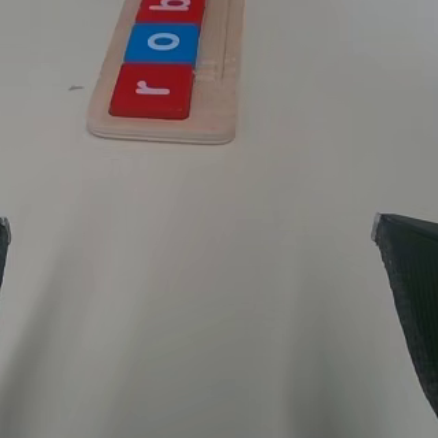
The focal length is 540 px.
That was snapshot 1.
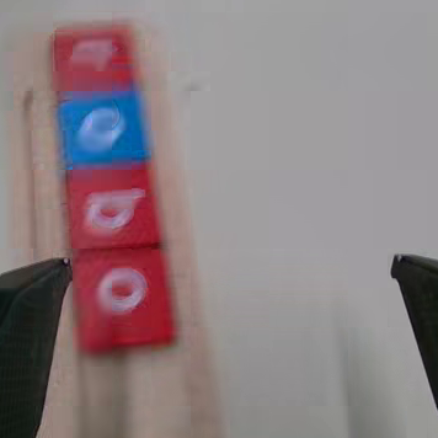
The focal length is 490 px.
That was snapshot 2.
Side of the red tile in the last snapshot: left.
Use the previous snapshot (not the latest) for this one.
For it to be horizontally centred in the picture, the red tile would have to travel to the right.
